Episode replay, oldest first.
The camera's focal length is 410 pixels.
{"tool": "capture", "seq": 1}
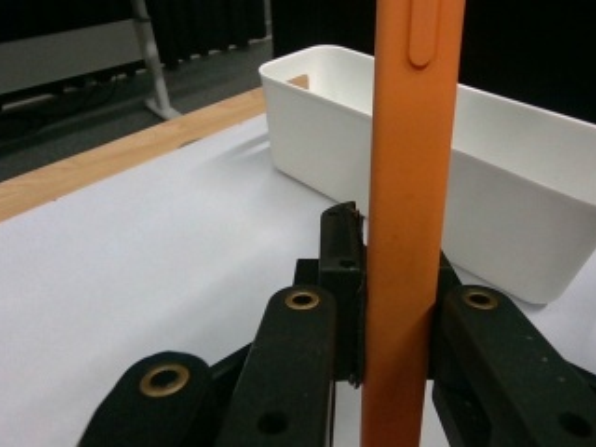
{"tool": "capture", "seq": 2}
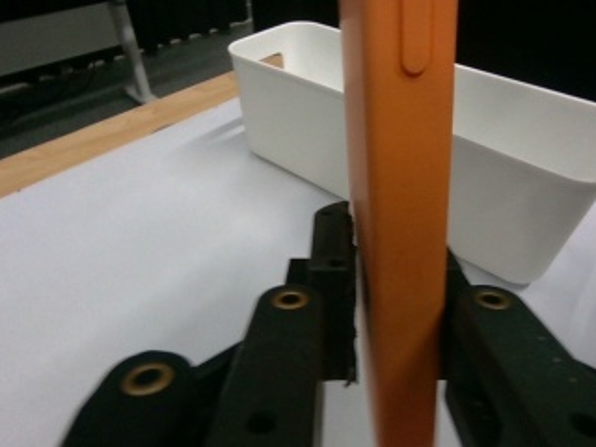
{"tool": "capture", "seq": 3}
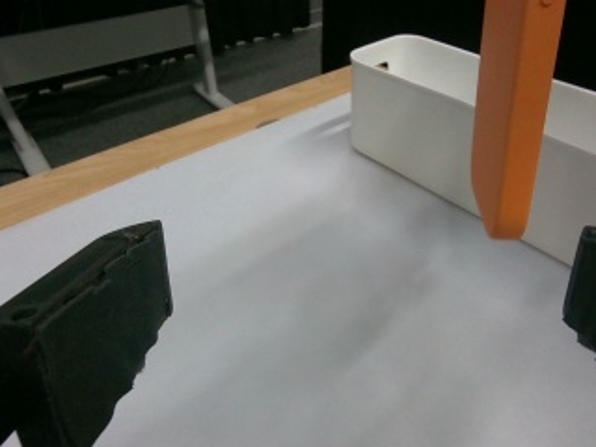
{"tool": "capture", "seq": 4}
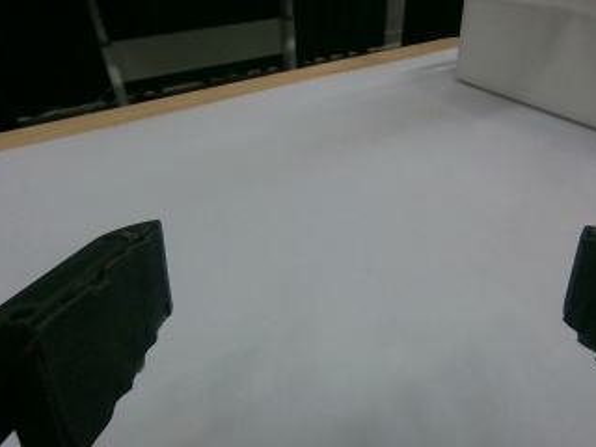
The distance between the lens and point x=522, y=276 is 22.0 cm.
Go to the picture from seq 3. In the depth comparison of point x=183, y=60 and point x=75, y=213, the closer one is point x=75, y=213.
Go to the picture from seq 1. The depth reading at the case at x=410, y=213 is 7.1 cm.
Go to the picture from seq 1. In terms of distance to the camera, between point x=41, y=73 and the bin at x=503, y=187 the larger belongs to point x=41, y=73.
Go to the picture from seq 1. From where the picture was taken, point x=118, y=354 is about 24.6 cm away.
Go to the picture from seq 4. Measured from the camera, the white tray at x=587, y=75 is 34.1 cm away.
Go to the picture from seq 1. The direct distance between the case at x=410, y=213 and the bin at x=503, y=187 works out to 18.6 cm.
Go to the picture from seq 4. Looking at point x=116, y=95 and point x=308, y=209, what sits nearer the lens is point x=308, y=209.
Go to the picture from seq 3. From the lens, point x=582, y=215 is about 25.9 cm away.
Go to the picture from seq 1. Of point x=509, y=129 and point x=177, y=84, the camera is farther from point x=177, y=84.
